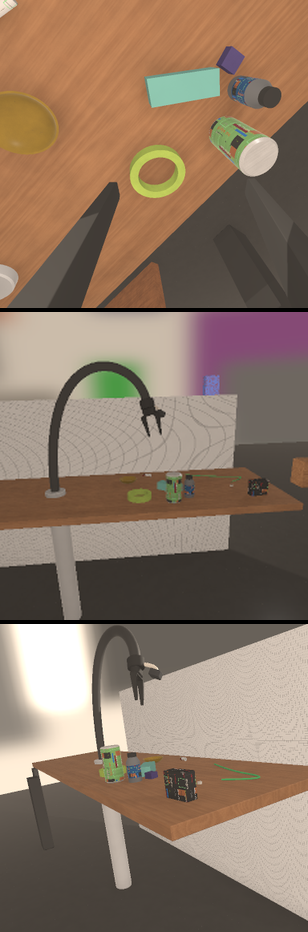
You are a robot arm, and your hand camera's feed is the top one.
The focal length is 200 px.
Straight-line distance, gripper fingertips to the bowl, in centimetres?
31.0
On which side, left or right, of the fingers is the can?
right
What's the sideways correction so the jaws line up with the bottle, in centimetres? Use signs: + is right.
+11.1
